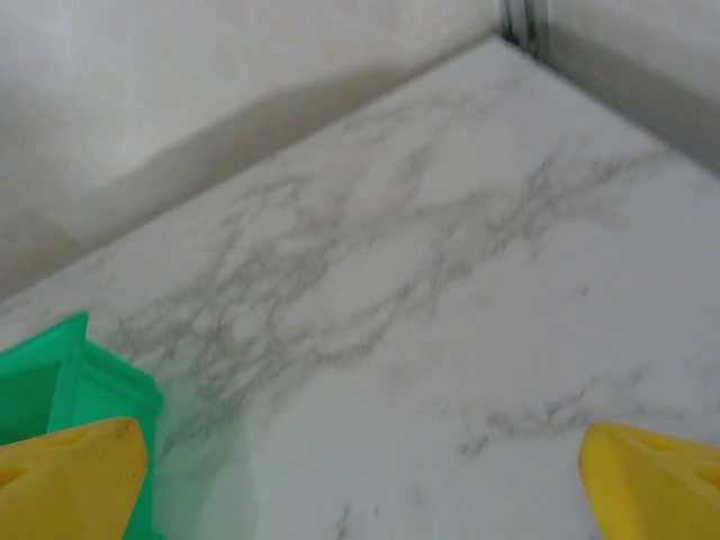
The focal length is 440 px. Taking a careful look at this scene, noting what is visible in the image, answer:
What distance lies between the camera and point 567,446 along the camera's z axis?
204mm

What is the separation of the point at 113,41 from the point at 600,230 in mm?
404

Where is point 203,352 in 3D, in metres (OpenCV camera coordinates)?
(-0.115, 0.058, 0.324)

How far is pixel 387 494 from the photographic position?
0.220 meters

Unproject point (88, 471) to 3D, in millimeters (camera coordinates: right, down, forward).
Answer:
(-47, 35, 76)

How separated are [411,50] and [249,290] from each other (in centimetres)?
29.9

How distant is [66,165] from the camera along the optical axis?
16.81 inches

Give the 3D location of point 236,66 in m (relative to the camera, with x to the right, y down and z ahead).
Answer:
(-0.115, -0.194, 0.412)

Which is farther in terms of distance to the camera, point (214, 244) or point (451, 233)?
point (214, 244)

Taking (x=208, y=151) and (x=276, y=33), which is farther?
(x=208, y=151)

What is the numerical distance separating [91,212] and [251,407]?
1.059ft

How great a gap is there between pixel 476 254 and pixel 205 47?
30.5cm

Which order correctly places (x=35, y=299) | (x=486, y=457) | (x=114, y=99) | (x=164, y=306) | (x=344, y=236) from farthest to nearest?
(x=35, y=299) → (x=114, y=99) → (x=164, y=306) → (x=344, y=236) → (x=486, y=457)

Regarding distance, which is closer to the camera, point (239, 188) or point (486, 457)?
point (486, 457)

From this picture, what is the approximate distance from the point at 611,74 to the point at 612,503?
40.7cm

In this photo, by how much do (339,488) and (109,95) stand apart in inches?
15.15

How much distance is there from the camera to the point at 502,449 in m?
0.213

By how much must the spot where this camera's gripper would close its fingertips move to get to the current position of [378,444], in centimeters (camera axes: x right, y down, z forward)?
(0.9, 5.6, 14.4)

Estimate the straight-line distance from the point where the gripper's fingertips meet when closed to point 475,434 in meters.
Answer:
0.148

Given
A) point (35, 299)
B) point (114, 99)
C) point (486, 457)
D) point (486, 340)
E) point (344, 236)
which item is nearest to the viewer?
point (486, 457)

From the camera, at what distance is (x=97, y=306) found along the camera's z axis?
40.8 centimetres

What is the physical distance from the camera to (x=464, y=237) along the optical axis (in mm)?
301

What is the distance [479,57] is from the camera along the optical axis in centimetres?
42.8

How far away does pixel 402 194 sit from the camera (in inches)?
13.77

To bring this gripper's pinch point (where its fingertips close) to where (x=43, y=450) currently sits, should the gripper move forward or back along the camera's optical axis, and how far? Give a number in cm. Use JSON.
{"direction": "back", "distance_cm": 1.8}

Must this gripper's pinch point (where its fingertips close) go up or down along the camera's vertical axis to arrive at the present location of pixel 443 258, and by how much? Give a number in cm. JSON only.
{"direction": "up", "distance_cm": 4.6}

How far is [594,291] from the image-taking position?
0.244 meters
